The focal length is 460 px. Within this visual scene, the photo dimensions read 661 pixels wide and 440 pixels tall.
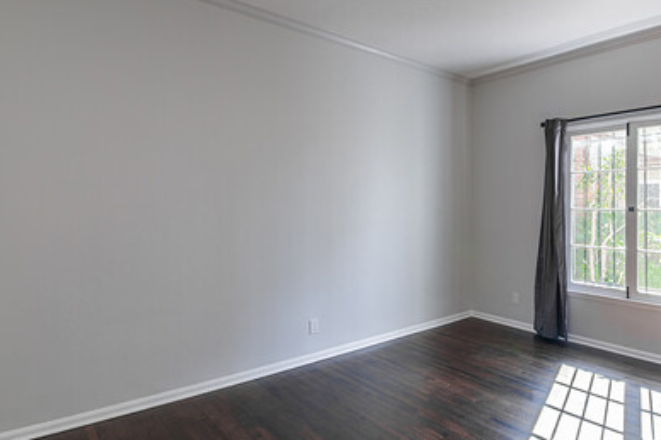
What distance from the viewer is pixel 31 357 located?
2.96 meters

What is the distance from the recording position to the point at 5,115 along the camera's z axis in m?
2.85

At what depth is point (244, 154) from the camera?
360 centimetres

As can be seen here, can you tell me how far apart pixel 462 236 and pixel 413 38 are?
7.49ft

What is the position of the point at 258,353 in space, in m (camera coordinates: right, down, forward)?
(-0.50, 1.00, 3.70)

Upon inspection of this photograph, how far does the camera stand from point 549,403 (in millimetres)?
2856

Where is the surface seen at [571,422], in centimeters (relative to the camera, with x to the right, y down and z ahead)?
(146, 121, 259)

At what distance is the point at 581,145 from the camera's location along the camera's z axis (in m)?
3.93

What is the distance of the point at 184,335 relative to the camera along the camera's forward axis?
3.41 meters

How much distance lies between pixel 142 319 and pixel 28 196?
3.18 ft

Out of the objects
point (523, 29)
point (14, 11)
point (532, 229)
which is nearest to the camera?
point (14, 11)

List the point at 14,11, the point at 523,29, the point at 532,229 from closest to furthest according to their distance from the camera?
1. the point at 14,11
2. the point at 523,29
3. the point at 532,229

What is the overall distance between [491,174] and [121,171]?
345cm

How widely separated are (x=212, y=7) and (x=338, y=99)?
3.96ft

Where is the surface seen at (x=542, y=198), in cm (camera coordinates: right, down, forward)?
(211, -21, 419)

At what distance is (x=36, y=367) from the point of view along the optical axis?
9.77ft

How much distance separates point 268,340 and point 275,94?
1.92m

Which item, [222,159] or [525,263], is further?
[525,263]

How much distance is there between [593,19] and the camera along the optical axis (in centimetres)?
317

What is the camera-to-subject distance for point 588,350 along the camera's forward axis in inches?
148

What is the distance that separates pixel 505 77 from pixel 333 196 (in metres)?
2.31

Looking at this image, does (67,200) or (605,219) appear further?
(605,219)

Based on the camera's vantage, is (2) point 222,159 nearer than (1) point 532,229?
Yes
